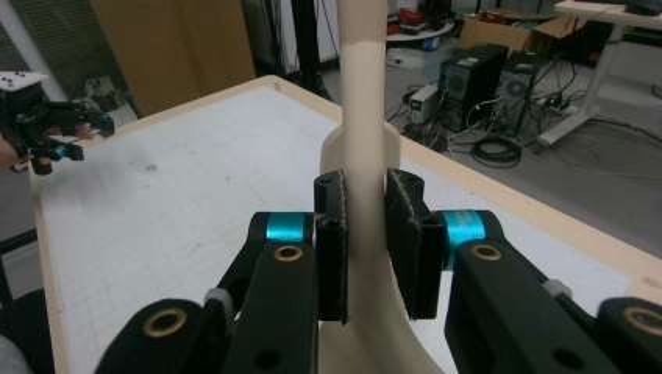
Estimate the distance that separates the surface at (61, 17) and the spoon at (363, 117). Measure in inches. 107.2
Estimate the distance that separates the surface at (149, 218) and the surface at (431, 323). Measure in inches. 16.3
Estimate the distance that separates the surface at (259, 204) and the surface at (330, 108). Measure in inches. 13.1
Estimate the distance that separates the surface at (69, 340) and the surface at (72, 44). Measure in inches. 96.9
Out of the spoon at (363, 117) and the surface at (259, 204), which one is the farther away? surface at (259, 204)
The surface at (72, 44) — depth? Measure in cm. 212.0
